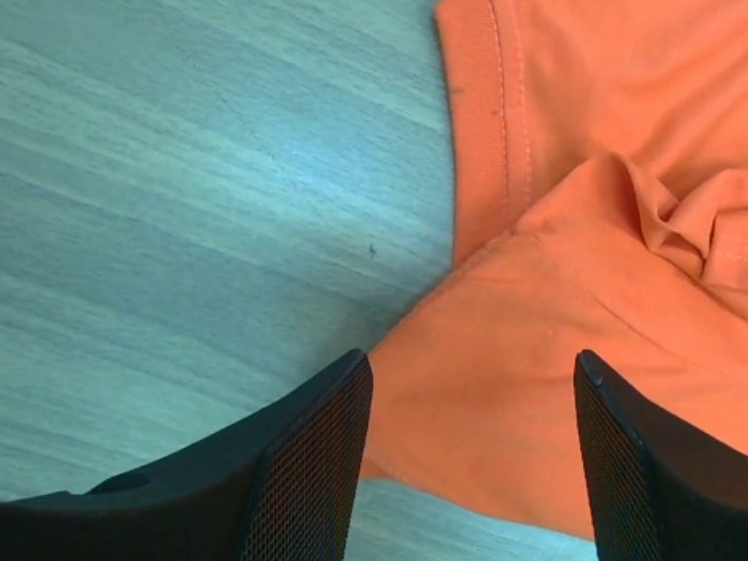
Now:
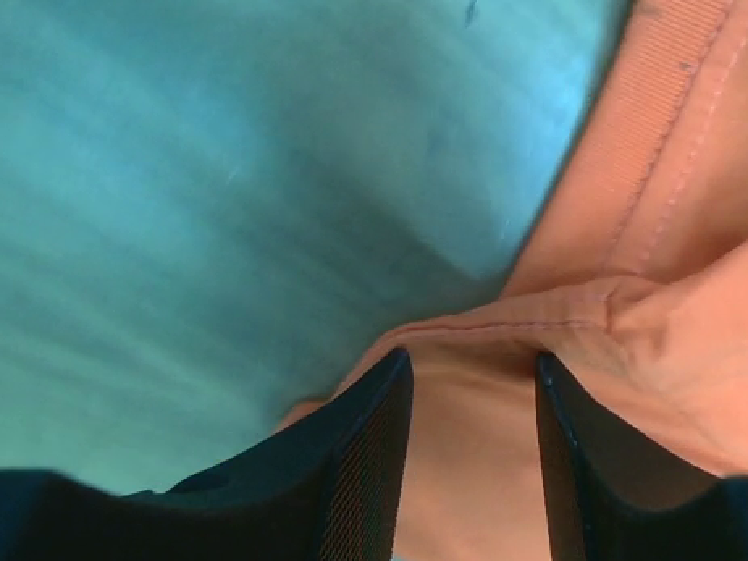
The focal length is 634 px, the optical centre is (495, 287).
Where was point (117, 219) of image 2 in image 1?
[198, 429]
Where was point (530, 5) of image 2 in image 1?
[404, 238]
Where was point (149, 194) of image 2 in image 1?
[214, 409]
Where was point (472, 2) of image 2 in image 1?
[371, 247]
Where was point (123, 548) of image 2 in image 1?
on the gripper
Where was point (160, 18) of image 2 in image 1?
[205, 308]
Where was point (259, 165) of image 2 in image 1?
[274, 373]
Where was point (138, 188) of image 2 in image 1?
[207, 407]
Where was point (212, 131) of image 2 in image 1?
[244, 361]
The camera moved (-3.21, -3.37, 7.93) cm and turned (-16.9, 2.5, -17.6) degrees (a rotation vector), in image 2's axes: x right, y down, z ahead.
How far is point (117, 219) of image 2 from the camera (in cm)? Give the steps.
Match in image 1: (198, 429)
Lens distortion: small
Without the rotation = (198, 429) rotated by (16.9, -2.5, 17.6) degrees = (163, 141)
Shift in y = 141 - 219 = -78 px
Pixels from centre = 141 - 287 = -146 px
Depth = (focal length × move down - pixels from centre × move ahead) / shift = (634 × (-3.37) - (-146) × 7.93) / (-78) = (-2136.58 - (-1157.78)) / (-78) = -978.8 / (-78) = 12.5 cm
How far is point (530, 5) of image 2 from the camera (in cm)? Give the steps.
Match in image 1: (404, 238)
Lens distortion: small
Without the rotation = (404, 238) rotated by (16.9, -2.5, 17.6) degrees = (419, 9)
Shift in x = 419 - 530 = -111 px
Pixels from centre = 419 - 495 = -76 px
Depth = (focal length × move right - pixels from centre × move ahead) / shift = (634 × (-3.21) - (-76) × 7.93) / (-111) = (-2035.14 - (-602.68)) / (-111) = -1432.46 / (-111) = 12.9 cm
